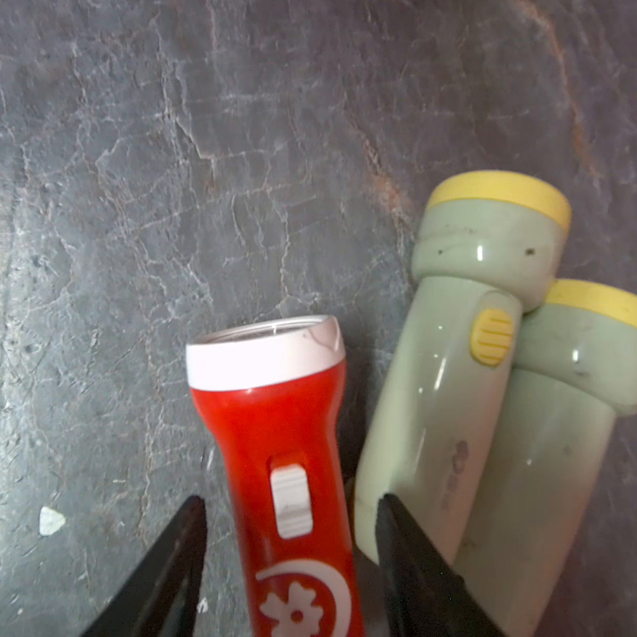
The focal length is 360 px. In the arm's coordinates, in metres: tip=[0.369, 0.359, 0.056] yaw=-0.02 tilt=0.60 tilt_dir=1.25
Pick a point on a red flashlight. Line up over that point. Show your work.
Red flashlight: at (272, 431)
Going straight down, the gripper lands at: (283, 512)
Offset right in the image ~ -0.004 m
Offset up in the image ~ 0.022 m
Image right, in the arm's axes = (cos(yaw), sin(yaw)) = (cos(-0.02), sin(-0.02)) = (1.000, -0.020)
Image up, in the arm's axes = (-sin(yaw), cos(yaw)) = (0.020, 1.000)
Move = offset right * image right + offset up * image up = -0.004 * (1.000, -0.020) + 0.022 * (0.020, 1.000) = (-0.004, 0.022) m
New position = tip + move = (0.369, 0.359) + (-0.004, 0.022) = (0.365, 0.381) m
Length of the move = sqrt((-0.004)**2 + 0.022**2) = 0.022 m
Already lined up (within 0.02 m)? 0.022 >= 0.02, so no
